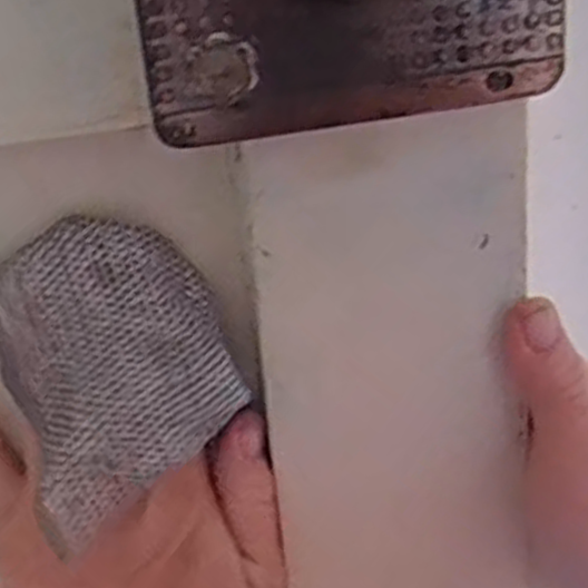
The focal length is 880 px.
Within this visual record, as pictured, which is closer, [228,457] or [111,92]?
[111,92]

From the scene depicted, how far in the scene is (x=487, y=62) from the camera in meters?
0.248

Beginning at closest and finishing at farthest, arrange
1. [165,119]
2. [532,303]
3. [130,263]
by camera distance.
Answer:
1. [165,119]
2. [130,263]
3. [532,303]

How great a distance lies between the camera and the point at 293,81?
0.239 metres

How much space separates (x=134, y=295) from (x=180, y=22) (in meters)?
0.092

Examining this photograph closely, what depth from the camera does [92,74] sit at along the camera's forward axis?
25.3 cm

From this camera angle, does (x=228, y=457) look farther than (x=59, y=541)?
Yes

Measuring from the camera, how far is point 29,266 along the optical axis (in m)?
0.280

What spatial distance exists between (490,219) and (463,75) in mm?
65

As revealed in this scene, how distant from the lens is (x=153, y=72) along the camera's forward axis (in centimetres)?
23.4

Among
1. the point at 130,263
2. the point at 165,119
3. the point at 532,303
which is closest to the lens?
the point at 165,119

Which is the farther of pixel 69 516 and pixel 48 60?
pixel 69 516

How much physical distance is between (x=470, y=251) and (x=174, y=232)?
10.0 cm

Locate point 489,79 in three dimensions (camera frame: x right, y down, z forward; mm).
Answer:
(55, -60, 250)

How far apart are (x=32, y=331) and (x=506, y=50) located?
0.551ft

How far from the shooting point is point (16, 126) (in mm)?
257

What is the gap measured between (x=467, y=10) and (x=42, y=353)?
16.9 cm

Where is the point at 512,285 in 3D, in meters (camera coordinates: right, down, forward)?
(0.074, -0.003, 0.308)

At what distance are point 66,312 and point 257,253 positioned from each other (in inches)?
2.56

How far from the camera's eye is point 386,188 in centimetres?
28.4

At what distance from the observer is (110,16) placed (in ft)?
0.807

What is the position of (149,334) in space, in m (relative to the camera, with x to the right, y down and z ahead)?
(-0.046, 0.013, 0.282)

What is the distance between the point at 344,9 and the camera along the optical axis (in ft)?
0.757
